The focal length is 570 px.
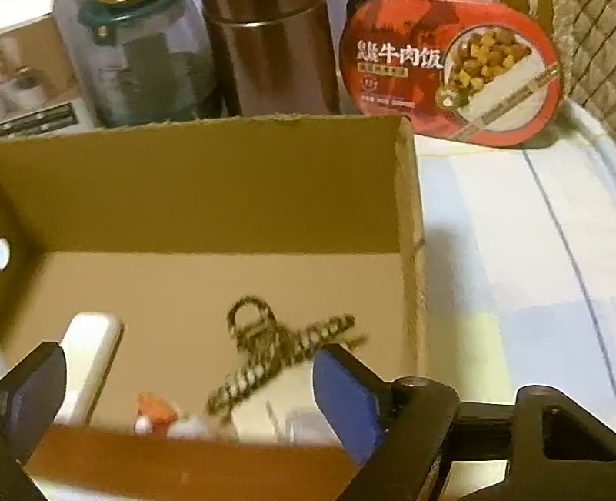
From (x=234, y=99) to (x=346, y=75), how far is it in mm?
109

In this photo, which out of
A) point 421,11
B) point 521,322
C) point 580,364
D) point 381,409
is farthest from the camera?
point 421,11

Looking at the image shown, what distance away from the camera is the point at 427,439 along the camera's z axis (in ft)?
0.271

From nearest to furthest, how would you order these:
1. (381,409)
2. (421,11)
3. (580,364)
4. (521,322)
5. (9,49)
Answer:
1. (381,409)
2. (580,364)
3. (521,322)
4. (9,49)
5. (421,11)

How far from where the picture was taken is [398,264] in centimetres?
43.4

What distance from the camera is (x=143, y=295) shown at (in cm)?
43.5

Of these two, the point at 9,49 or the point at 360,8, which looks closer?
the point at 9,49

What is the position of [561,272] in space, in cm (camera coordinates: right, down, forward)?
(19.5, 1.8, 41.1)

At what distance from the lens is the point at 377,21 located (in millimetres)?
489

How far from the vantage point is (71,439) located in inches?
9.20

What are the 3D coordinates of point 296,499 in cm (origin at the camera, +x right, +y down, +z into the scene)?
(-0.1, 12.1, 26.2)

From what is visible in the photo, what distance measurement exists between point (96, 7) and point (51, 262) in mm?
236

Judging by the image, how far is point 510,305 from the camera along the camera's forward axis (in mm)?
399

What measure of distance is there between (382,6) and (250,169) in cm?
21.5

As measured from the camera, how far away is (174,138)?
0.370 metres

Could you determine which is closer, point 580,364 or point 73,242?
point 580,364

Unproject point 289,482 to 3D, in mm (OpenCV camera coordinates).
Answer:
(-5, 104, 244)

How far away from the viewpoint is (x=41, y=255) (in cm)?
47.2

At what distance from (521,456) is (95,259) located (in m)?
0.444

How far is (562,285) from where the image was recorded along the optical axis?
403 millimetres

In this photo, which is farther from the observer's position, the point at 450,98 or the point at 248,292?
the point at 450,98

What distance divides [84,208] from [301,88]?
0.712 ft

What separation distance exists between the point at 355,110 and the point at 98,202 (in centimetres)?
26.6
